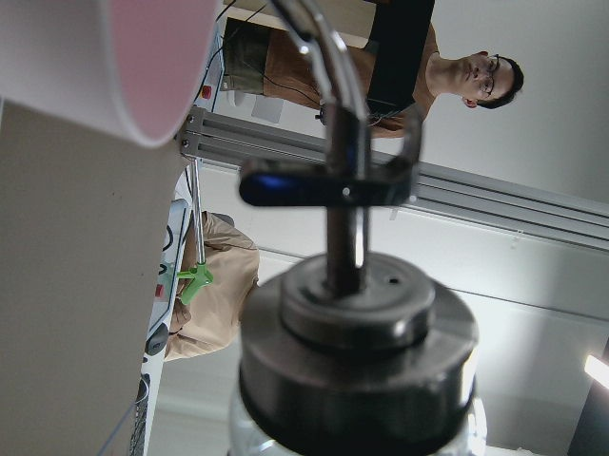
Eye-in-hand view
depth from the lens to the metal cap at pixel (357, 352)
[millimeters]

About 138 millimeters

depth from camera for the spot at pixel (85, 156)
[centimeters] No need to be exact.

About 33 centimeters

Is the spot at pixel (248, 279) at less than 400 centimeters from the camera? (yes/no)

Yes

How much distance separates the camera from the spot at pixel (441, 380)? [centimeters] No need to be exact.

About 13 centimeters

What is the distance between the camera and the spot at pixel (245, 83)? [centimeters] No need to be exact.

About 162 centimeters

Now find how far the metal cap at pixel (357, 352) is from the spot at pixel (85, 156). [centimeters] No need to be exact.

About 28 centimeters

